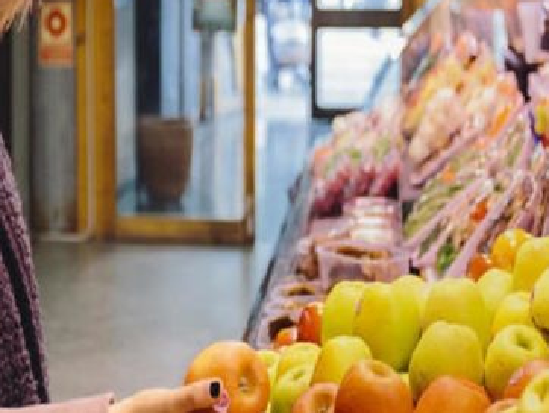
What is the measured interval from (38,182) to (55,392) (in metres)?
3.20

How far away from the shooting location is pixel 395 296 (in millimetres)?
2067

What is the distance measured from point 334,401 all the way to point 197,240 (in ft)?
21.7

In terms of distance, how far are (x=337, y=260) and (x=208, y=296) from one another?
3623mm

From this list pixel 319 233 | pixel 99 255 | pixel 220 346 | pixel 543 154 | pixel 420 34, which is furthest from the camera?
pixel 99 255

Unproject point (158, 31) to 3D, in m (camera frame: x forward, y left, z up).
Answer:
(9.06, 0.73, 1.10)

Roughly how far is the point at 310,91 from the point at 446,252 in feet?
34.0

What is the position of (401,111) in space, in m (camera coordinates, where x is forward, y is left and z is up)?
(5.45, -0.48, 0.36)

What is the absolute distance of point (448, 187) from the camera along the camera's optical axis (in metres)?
4.01

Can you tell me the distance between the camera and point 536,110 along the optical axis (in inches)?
150

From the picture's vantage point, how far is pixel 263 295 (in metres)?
3.82

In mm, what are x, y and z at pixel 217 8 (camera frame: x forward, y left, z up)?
(8432, 332, 1155)

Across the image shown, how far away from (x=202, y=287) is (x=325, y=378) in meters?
5.28

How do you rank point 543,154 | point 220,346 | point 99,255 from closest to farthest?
point 220,346 < point 543,154 < point 99,255

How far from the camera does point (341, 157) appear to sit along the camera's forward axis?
522cm

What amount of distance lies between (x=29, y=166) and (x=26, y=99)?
15.4 inches

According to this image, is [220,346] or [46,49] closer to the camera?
[220,346]

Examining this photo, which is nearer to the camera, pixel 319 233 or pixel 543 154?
pixel 543 154

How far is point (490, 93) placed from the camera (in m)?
4.48

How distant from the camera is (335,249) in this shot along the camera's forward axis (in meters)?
3.56

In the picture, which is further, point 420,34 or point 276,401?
point 420,34

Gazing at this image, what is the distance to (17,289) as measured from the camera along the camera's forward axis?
1783 millimetres

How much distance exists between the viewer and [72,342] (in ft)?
20.1
